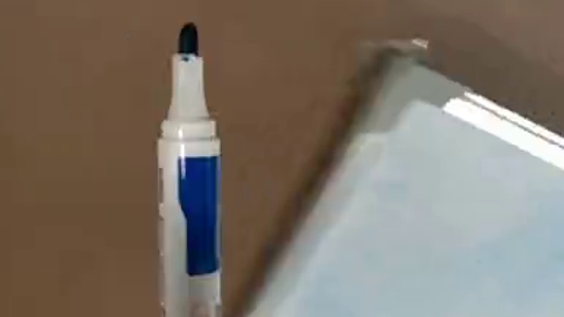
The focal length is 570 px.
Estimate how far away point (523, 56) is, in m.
0.321
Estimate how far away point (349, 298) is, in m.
0.391
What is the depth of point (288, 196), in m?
0.363
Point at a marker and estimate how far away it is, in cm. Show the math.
Location: (187, 146)
Endpoints: (162, 288), (219, 288)
Apparent span = 219 - 162 = 57 px
Real span ~ 1.3 cm
Distance from the camera = focal length * real span / apparent span = 570 * 1.3 / 57 = 13.0 cm
